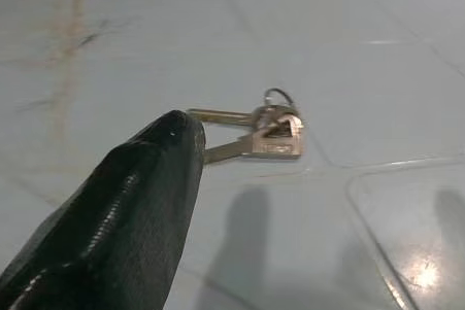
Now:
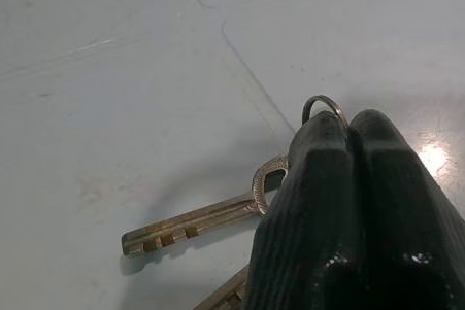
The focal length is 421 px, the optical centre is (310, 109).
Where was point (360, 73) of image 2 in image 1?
[343, 84]
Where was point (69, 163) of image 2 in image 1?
[185, 91]
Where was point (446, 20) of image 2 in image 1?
[399, 71]
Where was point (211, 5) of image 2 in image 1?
[269, 40]
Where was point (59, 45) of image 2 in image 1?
[181, 43]
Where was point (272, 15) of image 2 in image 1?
[302, 51]
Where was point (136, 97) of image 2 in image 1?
[221, 72]
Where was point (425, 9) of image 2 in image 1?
[389, 64]
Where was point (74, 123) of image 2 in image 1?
[188, 76]
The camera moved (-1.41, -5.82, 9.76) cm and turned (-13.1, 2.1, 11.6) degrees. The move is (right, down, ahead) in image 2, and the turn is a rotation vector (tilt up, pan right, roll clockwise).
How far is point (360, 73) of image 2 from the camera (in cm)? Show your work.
In image 1: (343, 84)
Lens distortion: small
With the camera's turn undone = (343, 84) rotated by (13.1, -2.1, -11.6) degrees = (313, -20)
Disparity in y = -20 - 73 = -93 px
Pixels from centre = -20 - 109 = -129 px
Depth = (focal length × move down - pixels from centre × move ahead) / disparity = (421 × (-5.82) - (-129) × 9.76) / (-93) = (-2450.22 - (-1259.04)) / (-93) = -1191.18 / (-93) = 12.8 cm
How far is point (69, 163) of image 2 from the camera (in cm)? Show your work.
In image 1: (185, 91)
Lens distortion: small
With the camera's turn undone = (185, 91) rotated by (13.1, -2.1, -11.6) degrees = (153, 21)
Disparity in y = 21 - 163 = -142 px
Pixels from centre = 21 - 109 = -88 px
Depth = (focal length × move down - pixels from centre × move ahead) / disparity = (421 × (-5.82) - (-88) × 9.76) / (-142) = (-2450.22 - (-858.88)) / (-142) = -1591.34 / (-142) = 11.2 cm
